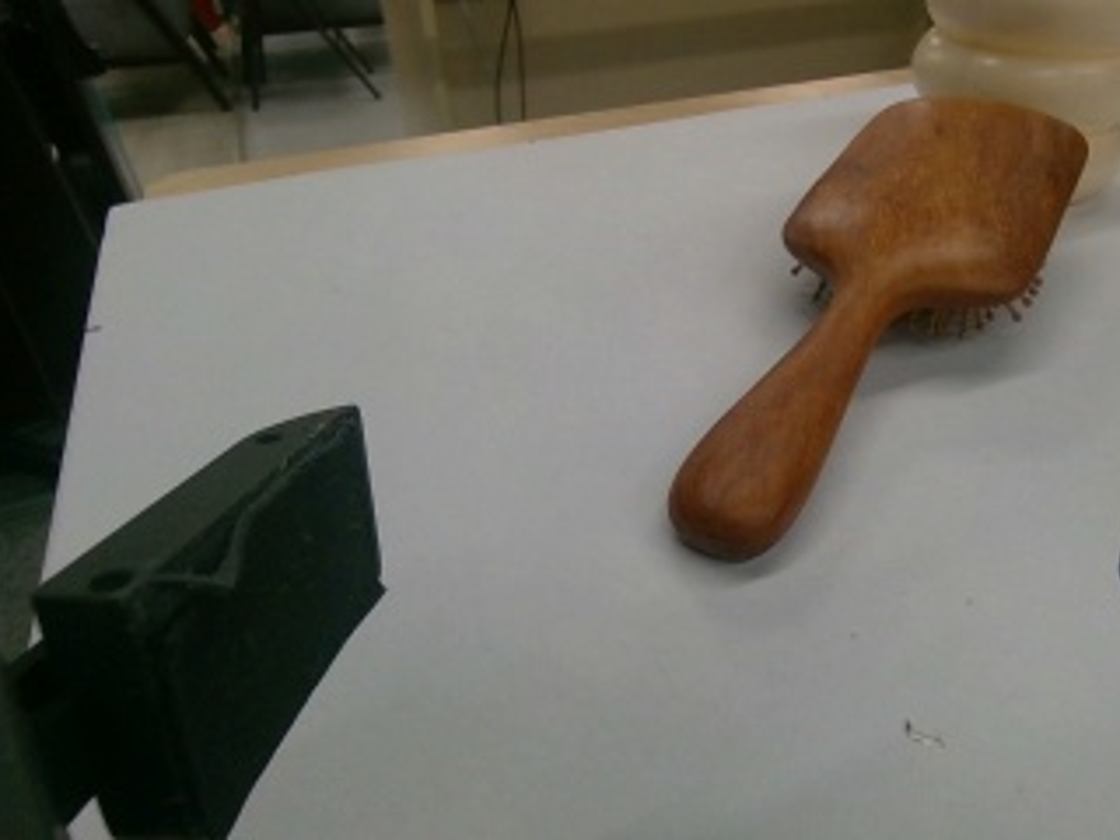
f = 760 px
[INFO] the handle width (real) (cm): 2.6
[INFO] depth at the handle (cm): 18.2
